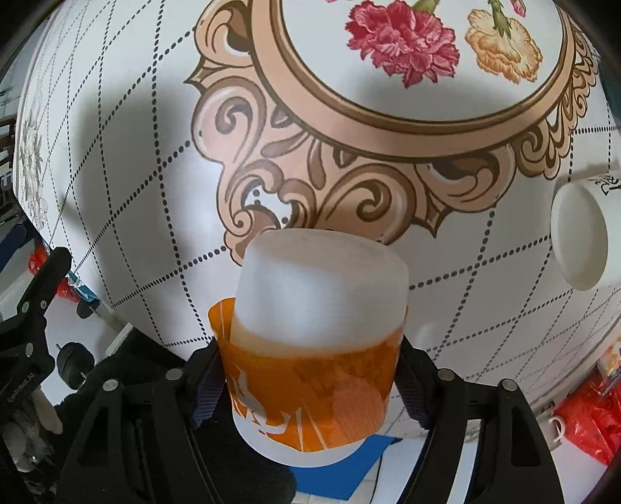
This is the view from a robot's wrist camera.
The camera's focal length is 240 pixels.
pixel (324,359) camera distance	3.1 inches
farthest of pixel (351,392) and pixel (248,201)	Pixel (248,201)
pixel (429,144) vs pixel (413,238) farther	Pixel (413,238)
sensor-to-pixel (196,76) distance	4.5 inches
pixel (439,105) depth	4.1 inches
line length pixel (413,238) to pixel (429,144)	2.5 inches
